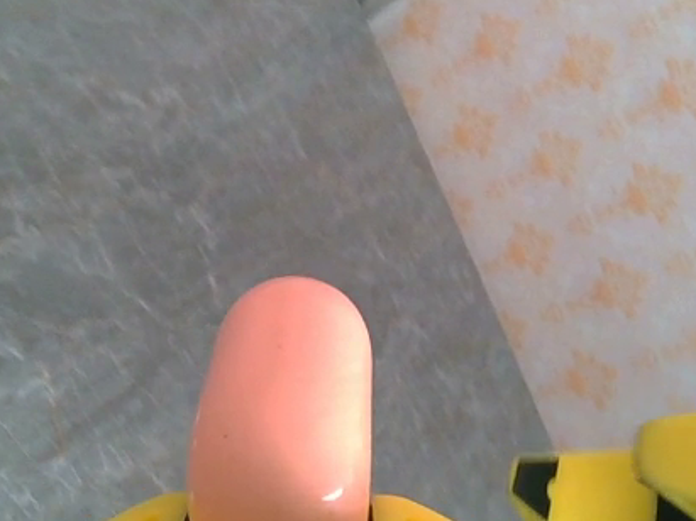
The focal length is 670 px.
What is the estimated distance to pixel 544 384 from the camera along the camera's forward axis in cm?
71.0

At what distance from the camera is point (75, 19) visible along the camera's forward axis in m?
0.382

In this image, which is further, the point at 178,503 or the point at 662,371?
the point at 662,371

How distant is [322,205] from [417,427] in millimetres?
177

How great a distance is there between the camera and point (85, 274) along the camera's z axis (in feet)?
1.027

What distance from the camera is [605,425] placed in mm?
679

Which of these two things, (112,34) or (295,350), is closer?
(295,350)

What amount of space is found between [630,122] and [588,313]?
0.185 meters

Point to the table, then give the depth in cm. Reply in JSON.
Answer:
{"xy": [77, 85], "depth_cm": 36.1}

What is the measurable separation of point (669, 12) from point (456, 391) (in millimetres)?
392

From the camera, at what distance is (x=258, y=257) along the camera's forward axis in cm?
42.1

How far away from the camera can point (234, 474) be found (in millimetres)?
65

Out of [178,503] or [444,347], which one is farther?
[444,347]

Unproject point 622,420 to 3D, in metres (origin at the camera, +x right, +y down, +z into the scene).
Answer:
(0.264, 0.156, 0.671)

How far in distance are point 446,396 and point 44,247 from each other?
0.336 metres

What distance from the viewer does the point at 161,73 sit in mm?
424

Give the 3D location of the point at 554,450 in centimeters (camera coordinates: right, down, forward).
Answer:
(19.2, 17.9, 64.0)

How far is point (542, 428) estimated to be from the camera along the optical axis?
64.0 cm
